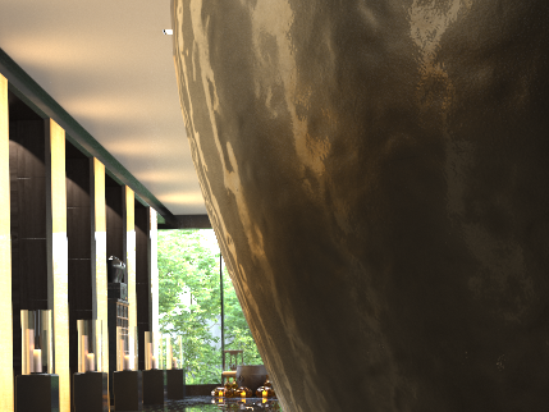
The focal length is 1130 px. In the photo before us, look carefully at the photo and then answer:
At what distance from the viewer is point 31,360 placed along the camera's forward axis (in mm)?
12858

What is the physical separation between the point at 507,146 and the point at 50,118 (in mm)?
16116

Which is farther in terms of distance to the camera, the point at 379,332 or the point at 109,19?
the point at 109,19

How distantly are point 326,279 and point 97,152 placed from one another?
1919 cm

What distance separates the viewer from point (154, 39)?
42.9 ft

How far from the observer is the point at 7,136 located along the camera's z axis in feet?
45.2

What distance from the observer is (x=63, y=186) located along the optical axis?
16568 mm

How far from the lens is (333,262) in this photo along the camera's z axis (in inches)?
10.3

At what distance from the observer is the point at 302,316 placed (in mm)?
280

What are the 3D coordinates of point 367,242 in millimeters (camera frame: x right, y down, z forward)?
(21, 8, 252)

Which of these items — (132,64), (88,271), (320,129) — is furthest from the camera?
(88,271)

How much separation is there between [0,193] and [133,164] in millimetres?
7572

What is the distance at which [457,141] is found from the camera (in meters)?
0.23

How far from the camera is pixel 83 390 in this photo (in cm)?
1567

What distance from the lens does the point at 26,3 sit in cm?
1181

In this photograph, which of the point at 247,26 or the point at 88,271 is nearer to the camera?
the point at 247,26

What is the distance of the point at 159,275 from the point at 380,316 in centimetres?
2989

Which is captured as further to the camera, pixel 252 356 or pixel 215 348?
pixel 215 348

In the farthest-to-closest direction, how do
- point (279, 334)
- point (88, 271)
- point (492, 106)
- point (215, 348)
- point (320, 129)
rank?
point (215, 348)
point (88, 271)
point (279, 334)
point (320, 129)
point (492, 106)

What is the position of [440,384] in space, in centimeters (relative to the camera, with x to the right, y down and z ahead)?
(4, 4, 25)

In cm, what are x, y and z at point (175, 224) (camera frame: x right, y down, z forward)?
(-238, 47, 2772)

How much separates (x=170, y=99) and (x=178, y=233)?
17546 mm
